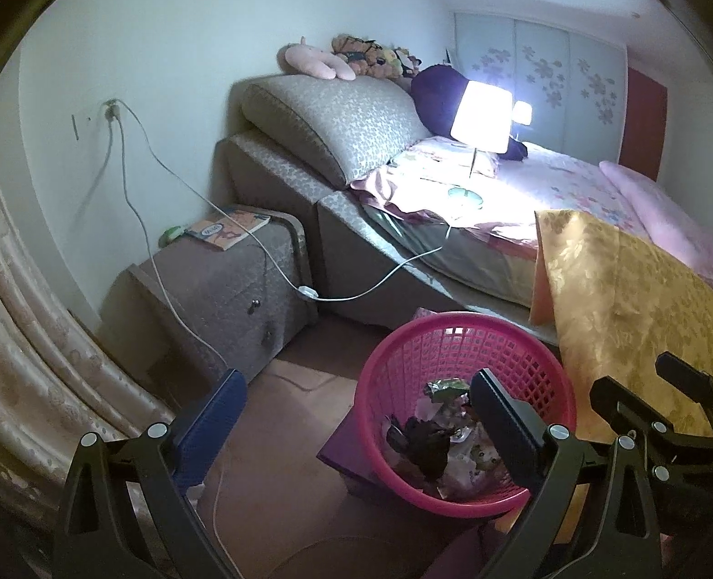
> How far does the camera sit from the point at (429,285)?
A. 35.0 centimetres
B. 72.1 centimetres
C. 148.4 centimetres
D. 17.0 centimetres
B. 72.1 centimetres
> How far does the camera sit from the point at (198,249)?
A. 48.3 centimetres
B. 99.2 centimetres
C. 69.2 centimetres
C. 69.2 centimetres
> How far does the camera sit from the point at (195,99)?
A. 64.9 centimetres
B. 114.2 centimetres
A. 64.9 centimetres
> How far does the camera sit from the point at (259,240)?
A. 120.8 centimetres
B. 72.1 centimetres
B. 72.1 centimetres
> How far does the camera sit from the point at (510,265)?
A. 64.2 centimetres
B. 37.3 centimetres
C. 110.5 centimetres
A. 64.2 centimetres
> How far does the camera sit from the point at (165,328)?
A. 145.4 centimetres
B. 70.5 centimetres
B. 70.5 centimetres
